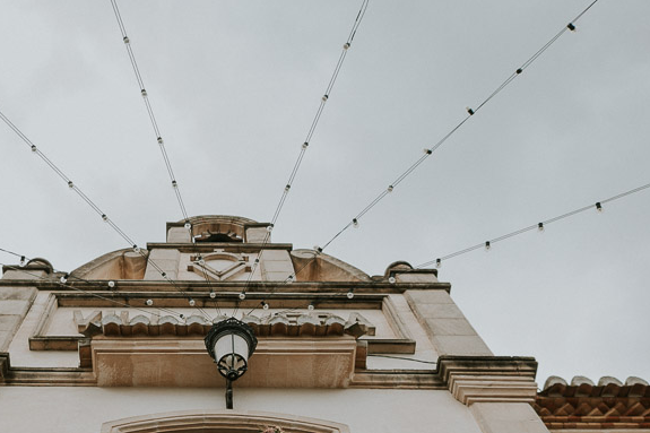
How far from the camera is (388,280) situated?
11.4 meters

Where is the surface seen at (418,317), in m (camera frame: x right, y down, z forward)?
(1.14, 1.26, 10.23)

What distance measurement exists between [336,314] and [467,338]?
1690 mm

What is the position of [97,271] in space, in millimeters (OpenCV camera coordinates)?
(-3478, 838, 12085)

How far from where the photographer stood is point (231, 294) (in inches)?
409

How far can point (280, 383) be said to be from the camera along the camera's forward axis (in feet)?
27.0

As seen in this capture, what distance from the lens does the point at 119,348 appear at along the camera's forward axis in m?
7.82

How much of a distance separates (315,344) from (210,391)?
117 cm

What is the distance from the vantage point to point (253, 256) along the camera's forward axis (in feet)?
43.0

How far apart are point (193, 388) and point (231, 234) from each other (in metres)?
6.53

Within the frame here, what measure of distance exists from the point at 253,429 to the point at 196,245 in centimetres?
587

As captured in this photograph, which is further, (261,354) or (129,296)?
(129,296)

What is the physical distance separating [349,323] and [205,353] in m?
1.57

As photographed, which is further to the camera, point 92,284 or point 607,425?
point 92,284

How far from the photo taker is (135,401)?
303 inches

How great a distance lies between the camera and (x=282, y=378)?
8207 millimetres

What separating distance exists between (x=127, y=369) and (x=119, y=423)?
774 mm

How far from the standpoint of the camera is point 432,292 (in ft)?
35.7

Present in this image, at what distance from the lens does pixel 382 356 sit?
30.3 feet

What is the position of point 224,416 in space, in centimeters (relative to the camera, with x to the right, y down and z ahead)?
(-96, 191, 756)
